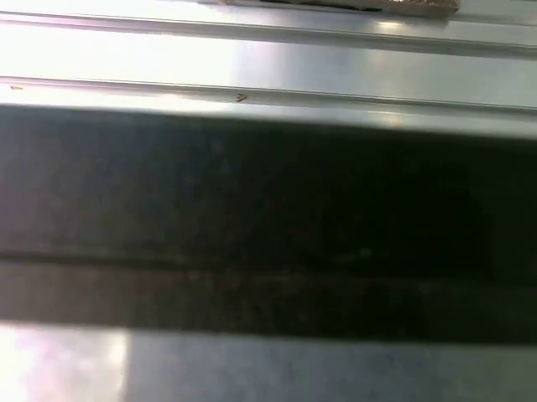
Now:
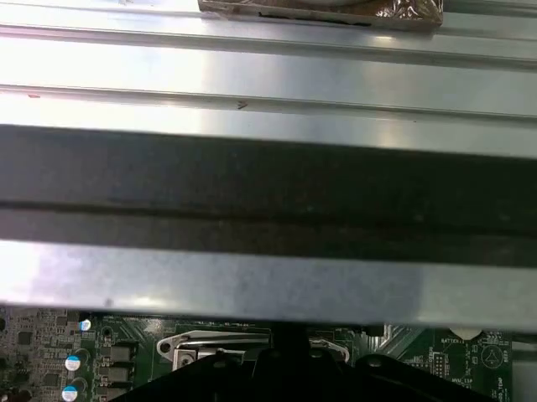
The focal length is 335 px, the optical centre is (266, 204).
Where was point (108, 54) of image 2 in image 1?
[100, 42]
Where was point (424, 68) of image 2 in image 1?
[437, 57]
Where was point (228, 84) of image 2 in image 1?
[227, 74]
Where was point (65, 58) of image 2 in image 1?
[54, 46]
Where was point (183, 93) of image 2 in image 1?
[179, 84]
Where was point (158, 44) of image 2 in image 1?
[152, 31]
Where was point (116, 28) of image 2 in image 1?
[108, 14]
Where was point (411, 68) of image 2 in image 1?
[424, 57]
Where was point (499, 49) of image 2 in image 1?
[520, 37]
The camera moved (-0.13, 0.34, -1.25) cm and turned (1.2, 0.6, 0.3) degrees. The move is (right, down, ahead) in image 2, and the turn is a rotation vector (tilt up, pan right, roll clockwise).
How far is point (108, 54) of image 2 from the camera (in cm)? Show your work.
In image 1: (100, 42)
Lens distortion: small
With the camera's turn undone = (100, 42) rotated by (-1.2, -0.6, -0.3) degrees = (96, 51)
Shift in x = 96 - 108 = -12 px
Pixels from centre = 96 - 266 = -170 px
Depth = (focal length × move right - pixels from centre × move ahead) / shift = (335 × (-0.13) - (-170) × (-1.25)) / (-12) = (-43.55 - 212.5) / (-12) = -256.05 / (-12) = 21.3 cm
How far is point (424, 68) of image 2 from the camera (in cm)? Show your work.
In image 1: (437, 57)
Lens distortion: small
With the camera's turn undone = (437, 57) rotated by (-1.2, -0.6, -0.3) degrees = (430, 65)
Shift in x = 430 - 424 = 6 px, too small to triangulate
Depth by eye ≈ 22.0 cm
